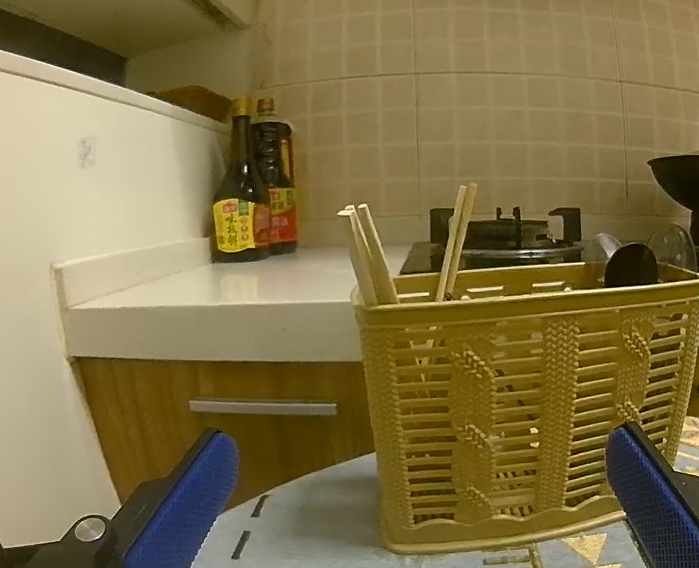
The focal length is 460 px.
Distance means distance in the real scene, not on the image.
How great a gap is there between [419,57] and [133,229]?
65.3 cm

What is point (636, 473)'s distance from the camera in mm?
76

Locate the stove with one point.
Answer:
(574, 249)

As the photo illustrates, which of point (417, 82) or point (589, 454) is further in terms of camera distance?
point (417, 82)

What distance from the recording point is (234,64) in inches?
35.78

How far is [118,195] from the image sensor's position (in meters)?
0.523

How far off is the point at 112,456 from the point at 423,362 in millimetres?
428

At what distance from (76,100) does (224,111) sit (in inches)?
18.02

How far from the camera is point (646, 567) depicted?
17.0 cm

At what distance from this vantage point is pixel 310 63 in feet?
2.972

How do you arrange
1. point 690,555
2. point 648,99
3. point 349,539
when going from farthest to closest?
point 648,99, point 349,539, point 690,555

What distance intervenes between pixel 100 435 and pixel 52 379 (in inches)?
3.74

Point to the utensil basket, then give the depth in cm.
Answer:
(529, 407), 20.1 cm

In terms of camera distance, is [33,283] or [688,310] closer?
[688,310]

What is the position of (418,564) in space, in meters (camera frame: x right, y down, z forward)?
(0.033, 0.152, 0.216)

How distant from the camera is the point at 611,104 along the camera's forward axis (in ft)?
2.657

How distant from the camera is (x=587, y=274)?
0.254 metres

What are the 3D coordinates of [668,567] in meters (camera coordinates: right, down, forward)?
(0.055, 0.051, 0.056)

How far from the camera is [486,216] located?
0.895m
